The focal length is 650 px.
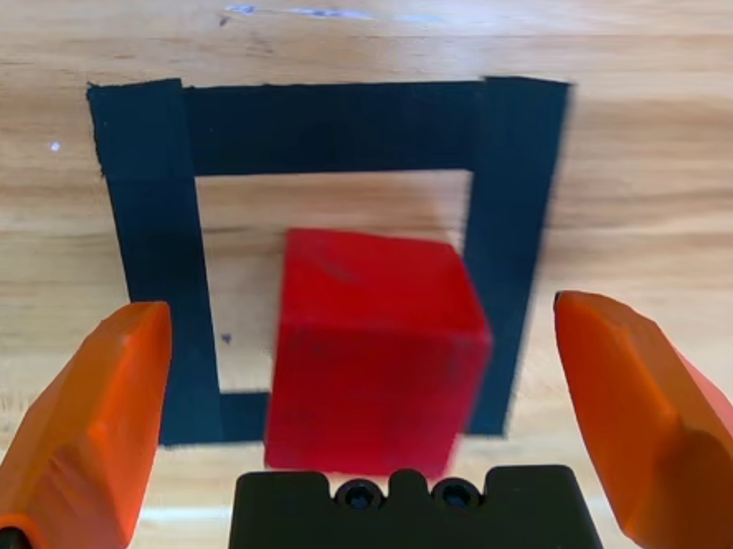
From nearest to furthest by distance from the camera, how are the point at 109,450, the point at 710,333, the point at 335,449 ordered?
the point at 109,450 < the point at 335,449 < the point at 710,333

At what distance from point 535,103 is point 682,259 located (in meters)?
0.058

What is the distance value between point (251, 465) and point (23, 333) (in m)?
0.074

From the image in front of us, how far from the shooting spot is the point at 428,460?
4.94 inches

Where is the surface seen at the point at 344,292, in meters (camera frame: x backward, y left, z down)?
(-0.120, 0.004, 0.003)

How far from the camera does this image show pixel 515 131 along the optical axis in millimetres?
145

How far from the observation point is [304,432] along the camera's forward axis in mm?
119

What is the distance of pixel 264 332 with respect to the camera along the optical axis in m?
0.166

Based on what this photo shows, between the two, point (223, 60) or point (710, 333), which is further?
point (710, 333)

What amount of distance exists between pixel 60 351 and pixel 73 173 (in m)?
0.051

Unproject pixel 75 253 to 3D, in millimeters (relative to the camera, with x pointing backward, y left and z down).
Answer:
(-151, 70, -5)

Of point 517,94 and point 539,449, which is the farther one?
point 539,449

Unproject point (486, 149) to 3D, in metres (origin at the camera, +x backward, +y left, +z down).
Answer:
(-0.147, -0.026, -0.028)

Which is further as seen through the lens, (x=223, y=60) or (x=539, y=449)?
(x=539, y=449)

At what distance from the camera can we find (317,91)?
5.40 inches

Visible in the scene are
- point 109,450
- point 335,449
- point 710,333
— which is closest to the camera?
point 109,450

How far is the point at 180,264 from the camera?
0.508 ft

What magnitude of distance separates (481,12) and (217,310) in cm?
9.2

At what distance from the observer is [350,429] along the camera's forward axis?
4.69 inches

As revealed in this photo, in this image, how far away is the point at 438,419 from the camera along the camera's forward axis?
12.0 cm

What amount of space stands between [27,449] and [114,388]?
16 millimetres

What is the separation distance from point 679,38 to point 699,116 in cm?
1.9

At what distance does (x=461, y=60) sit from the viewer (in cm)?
13.6
